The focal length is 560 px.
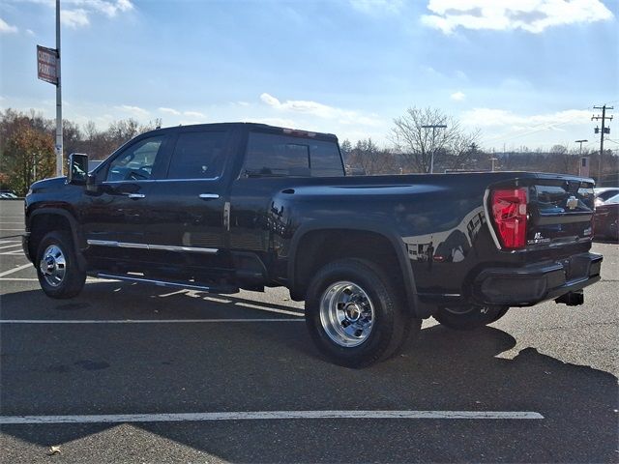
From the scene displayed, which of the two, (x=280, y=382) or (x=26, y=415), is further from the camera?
(x=280, y=382)

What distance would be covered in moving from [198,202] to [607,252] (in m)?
10.9

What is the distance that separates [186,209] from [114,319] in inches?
62.2

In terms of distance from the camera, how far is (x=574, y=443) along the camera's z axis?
10.8 feet

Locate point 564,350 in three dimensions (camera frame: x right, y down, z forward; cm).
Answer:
(232, 108, 514)

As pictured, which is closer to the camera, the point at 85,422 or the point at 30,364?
the point at 85,422

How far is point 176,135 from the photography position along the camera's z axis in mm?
6105

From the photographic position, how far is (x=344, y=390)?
4117mm

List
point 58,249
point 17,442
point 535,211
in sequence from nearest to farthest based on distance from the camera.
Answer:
point 17,442 → point 535,211 → point 58,249

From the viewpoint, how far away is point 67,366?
4574 millimetres

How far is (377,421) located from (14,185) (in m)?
50.6

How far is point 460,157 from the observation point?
42.5m

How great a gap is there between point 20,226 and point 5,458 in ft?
58.5

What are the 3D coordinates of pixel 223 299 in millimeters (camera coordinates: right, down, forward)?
(-1129, 887, 7438)

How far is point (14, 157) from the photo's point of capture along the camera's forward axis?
46.3m

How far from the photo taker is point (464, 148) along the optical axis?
1699 inches

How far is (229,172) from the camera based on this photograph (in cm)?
554

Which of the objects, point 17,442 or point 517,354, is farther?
point 517,354

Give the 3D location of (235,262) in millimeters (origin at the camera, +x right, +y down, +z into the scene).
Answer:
(-711, 293, 5422)

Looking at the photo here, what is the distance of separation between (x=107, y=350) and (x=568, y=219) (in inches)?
161

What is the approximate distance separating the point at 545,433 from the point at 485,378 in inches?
39.3

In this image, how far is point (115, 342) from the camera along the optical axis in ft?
17.4

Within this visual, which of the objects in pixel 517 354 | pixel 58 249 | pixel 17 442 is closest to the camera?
pixel 17 442
